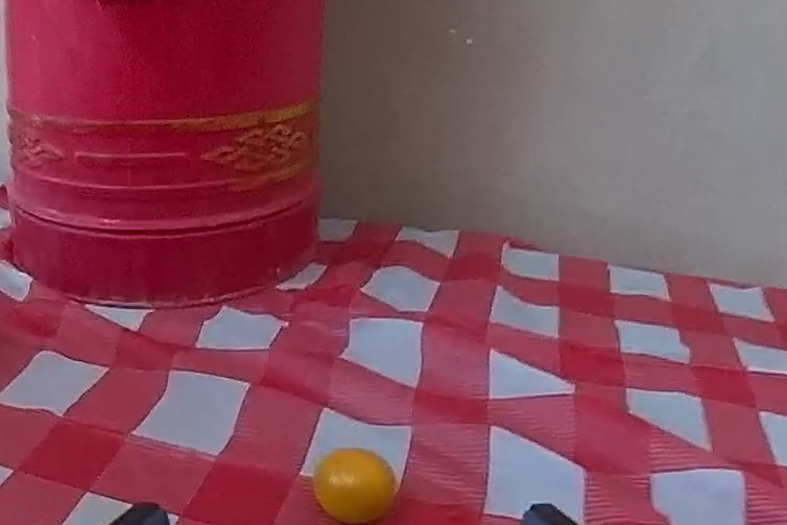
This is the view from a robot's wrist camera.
<question>The small round orange fruit located at (354,485) or the checked tabletop located at (732,421): which one is farther away from the camera?</question>
<answer>The checked tabletop</answer>
<question>What gripper opening do I need for the small round orange fruit located at (354,485)?</question>
<answer>2.2 centimetres</answer>
